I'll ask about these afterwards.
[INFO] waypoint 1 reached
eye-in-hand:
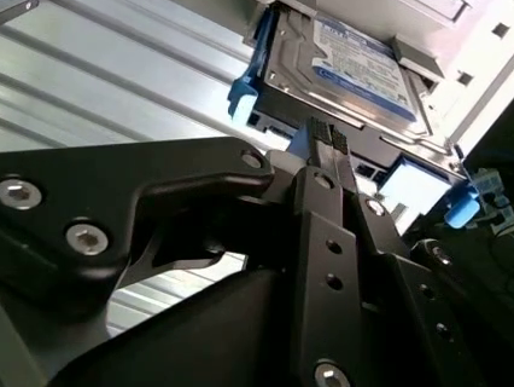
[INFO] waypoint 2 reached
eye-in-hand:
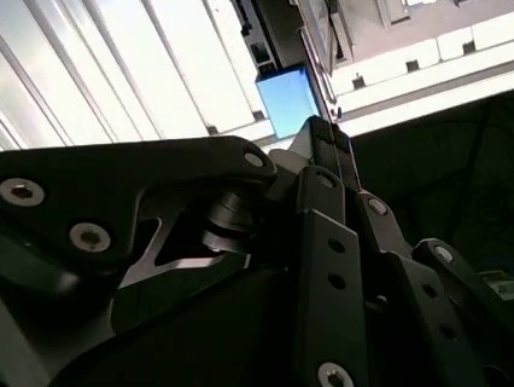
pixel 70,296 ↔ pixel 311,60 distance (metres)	0.14
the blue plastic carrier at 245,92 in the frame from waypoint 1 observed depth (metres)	0.19
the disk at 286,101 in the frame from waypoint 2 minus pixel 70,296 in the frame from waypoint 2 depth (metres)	0.12
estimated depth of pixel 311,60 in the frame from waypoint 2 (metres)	0.19
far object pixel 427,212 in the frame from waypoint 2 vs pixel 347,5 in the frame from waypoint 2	pixel 427,212 in the frame from waypoint 2
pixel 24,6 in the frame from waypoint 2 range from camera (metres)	0.34
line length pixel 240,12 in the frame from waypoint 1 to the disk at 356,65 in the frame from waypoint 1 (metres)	0.11
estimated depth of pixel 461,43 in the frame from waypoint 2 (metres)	0.32
